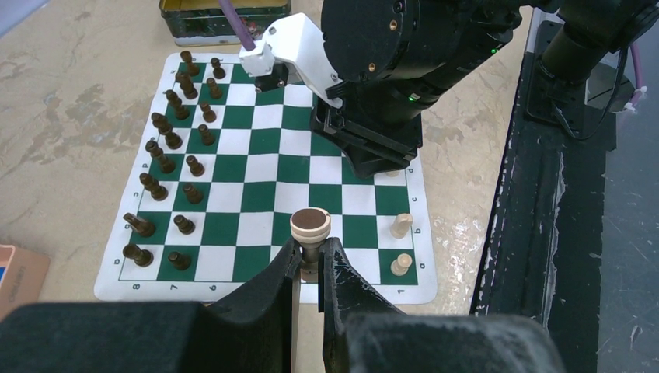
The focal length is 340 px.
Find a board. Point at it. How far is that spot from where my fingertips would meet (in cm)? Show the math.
Where the fingertips would meet: at (317, 246), depth ≈ 14.8 cm
Board: at (277, 172), depth ≈ 38.1 cm
Forward = object depth − fingertip depth = 38.1 − 14.8 = 23.3 cm
Right of the fingertips ≈ -5.7 cm
Down from the fingertips ≈ -4.4 cm
Total distance = √(forward² + right² + down²) = √(23.3² + (-5.7)² + (-4.4)²) = 24.4 cm
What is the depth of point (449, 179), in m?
0.388
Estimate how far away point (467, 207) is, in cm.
37.2
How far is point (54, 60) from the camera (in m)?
0.453
